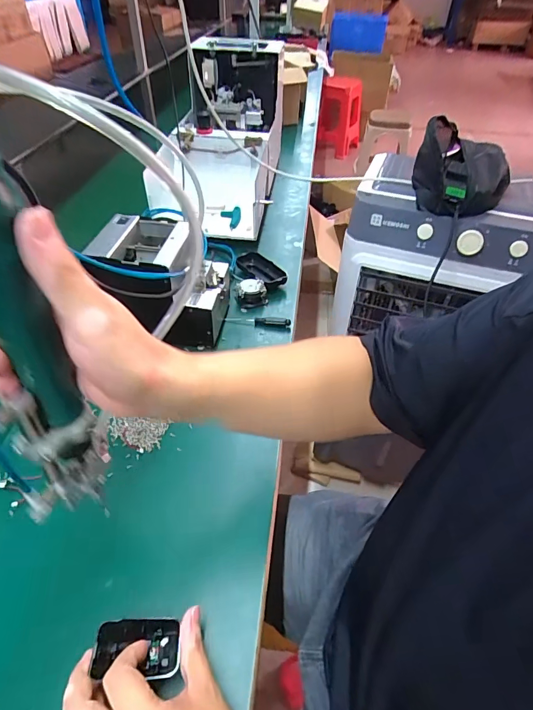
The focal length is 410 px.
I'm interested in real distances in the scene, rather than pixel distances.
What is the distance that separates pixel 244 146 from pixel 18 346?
0.79 m

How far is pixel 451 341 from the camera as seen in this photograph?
1.086 feet

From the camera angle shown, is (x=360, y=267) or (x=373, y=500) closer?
(x=373, y=500)

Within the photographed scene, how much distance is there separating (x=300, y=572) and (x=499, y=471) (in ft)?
1.20

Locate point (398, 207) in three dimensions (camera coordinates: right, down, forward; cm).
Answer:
(22.9, -25.5, 70.9)

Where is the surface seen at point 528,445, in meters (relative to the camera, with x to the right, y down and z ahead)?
(0.160, 0.056, 0.246)

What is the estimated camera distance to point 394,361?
35.7cm

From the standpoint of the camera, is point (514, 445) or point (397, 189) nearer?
point (514, 445)

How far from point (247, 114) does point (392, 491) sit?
3.510 feet

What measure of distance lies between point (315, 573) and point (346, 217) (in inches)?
67.36

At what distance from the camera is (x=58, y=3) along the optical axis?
5.375 feet

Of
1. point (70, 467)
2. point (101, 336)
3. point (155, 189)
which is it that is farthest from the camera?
point (155, 189)

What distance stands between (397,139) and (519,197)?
210.2cm

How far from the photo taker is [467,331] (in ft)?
1.05

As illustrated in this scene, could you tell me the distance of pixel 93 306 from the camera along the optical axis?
22.5 cm

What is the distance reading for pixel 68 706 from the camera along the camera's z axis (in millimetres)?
290

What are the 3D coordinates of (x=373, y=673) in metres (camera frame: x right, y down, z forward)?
(0.095, 0.285, 0.354)

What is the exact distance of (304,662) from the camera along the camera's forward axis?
1.557ft

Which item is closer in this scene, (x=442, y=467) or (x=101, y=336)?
(x=101, y=336)

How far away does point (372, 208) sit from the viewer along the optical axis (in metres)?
0.72

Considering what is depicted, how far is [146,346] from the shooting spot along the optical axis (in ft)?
0.84

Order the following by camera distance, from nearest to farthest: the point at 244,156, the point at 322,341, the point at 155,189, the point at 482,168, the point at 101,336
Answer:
the point at 101,336, the point at 322,341, the point at 482,168, the point at 155,189, the point at 244,156

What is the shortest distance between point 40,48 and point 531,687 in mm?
2348
